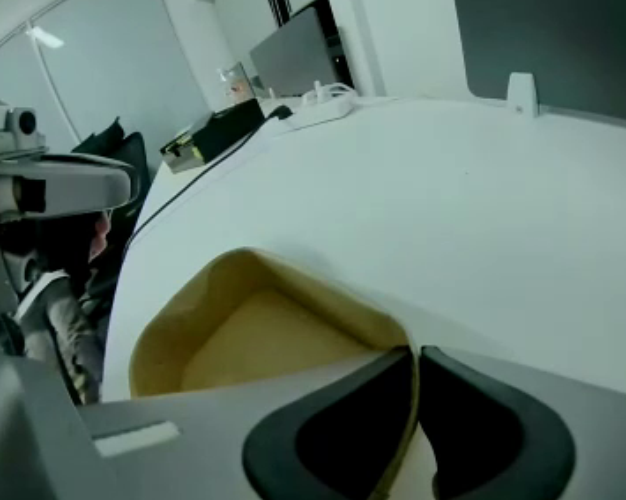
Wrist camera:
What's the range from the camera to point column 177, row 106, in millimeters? approximately 2300 mm
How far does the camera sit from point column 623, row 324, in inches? approximately 3.0 in
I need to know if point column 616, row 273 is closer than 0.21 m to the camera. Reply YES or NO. YES
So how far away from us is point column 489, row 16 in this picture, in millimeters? approximately 205 mm
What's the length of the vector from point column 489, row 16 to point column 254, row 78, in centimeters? approximately 215.3 cm
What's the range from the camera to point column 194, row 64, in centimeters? approximately 216.5 cm
